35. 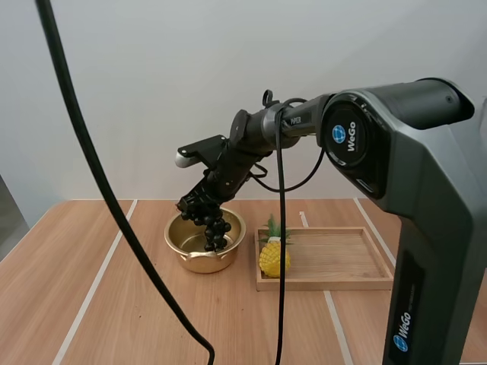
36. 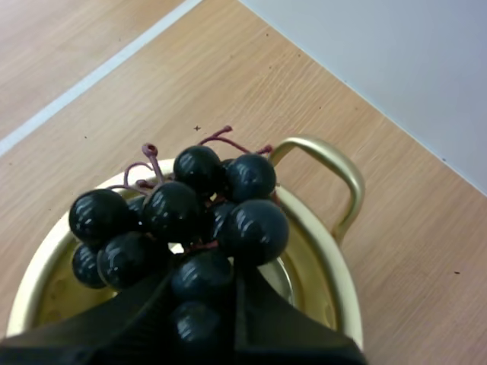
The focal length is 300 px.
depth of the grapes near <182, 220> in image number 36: 10.4 centimeters
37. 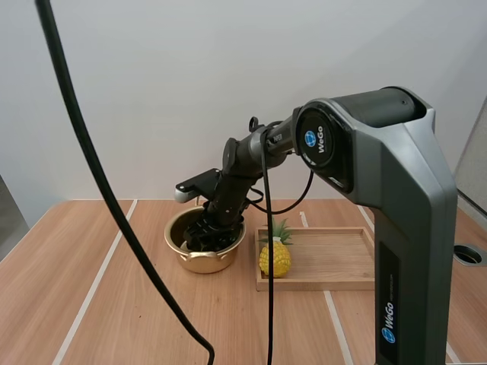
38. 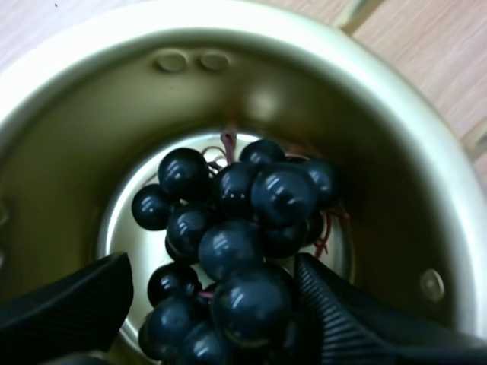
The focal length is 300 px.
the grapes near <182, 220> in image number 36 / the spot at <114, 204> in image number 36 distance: 2.7 centimeters
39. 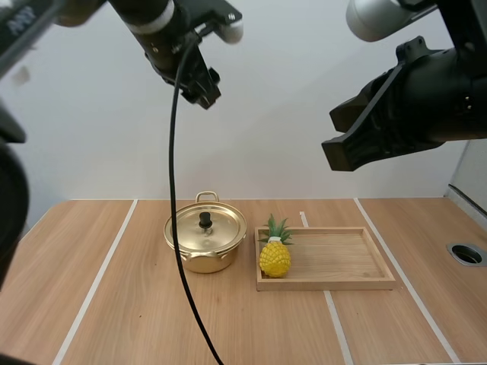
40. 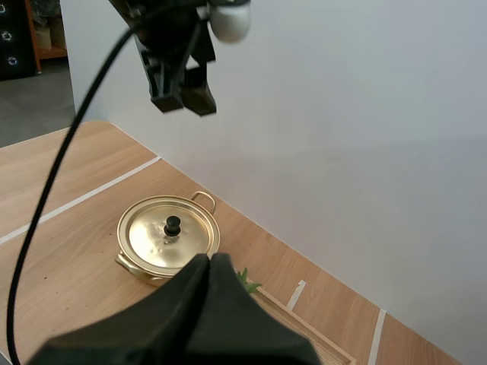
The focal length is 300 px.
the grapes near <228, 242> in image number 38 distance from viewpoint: 9.3 centimeters
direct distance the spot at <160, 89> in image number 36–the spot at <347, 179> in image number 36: 19.1 centimeters
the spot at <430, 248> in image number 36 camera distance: 20.6 centimeters
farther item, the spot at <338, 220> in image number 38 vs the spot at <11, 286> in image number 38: the spot at <338, 220> in image number 38
